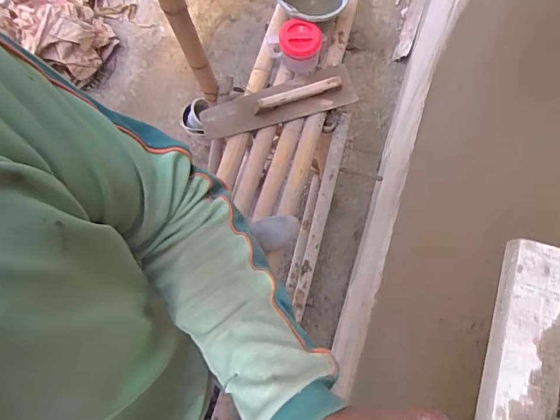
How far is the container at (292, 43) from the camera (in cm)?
145.7
